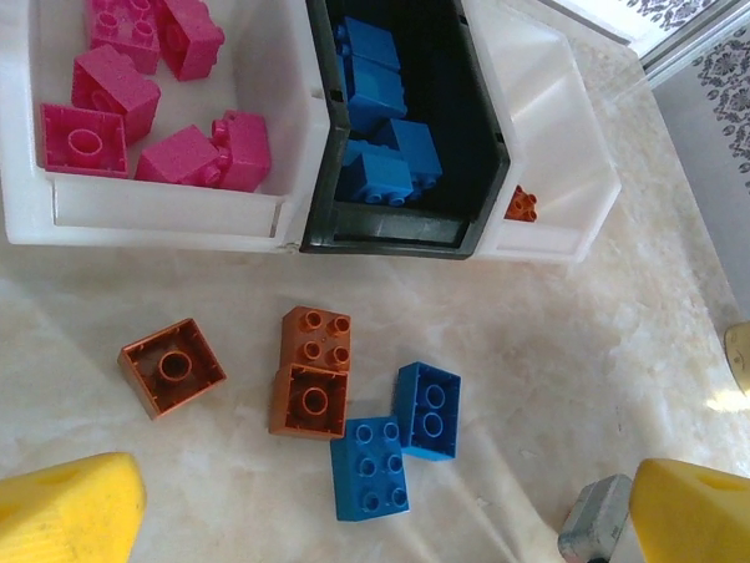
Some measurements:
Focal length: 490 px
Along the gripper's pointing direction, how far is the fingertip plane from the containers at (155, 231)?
~13.1 cm
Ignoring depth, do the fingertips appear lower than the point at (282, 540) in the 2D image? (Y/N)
N
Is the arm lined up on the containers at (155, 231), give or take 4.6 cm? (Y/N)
N
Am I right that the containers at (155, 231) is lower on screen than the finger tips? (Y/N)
N
